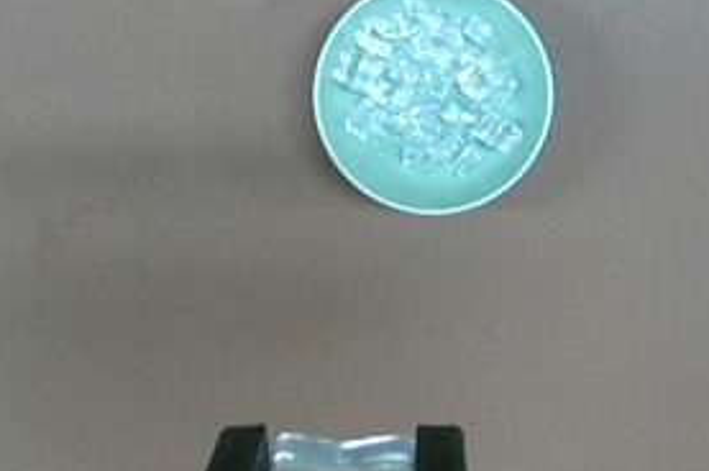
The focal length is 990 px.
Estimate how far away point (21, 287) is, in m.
0.634
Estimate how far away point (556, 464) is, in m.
0.634
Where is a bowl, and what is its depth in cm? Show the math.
Position in the image: (431, 193)
Opposite edges: (313, 94), (551, 94)
Size in the image = 551 − 313 = 238 px
True size ≈ 13.6 cm
Distance = focal length × true size ÷ size in the image = 990 × 13.6 ÷ 238 = 56.6 cm
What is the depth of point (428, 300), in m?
0.624
